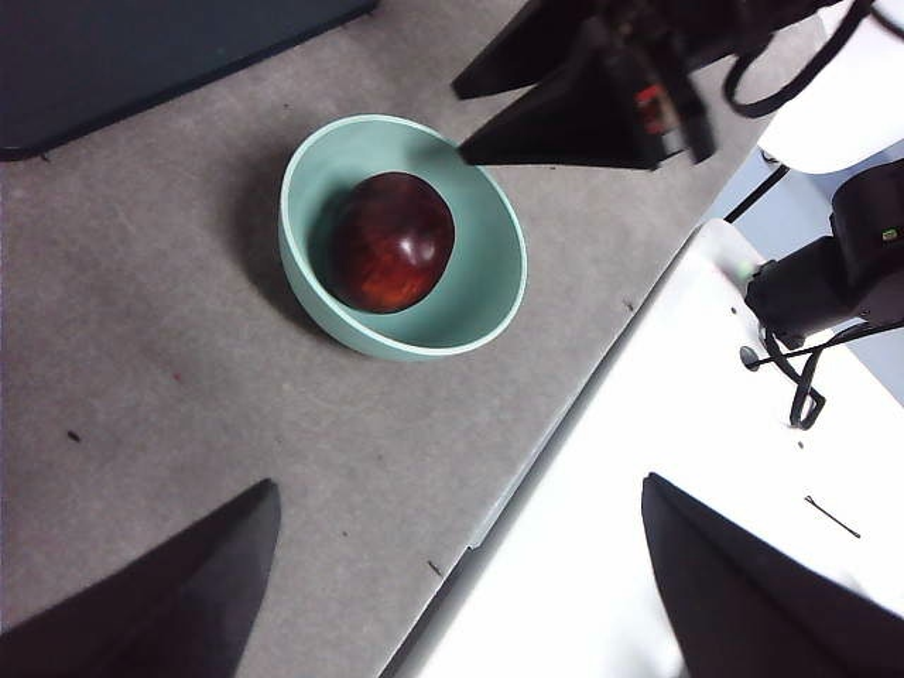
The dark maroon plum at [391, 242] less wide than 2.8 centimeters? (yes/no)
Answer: No
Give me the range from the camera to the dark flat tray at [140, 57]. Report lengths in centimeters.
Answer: 30.8 centimeters
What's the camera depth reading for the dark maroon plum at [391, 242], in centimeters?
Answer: 28.1 centimeters
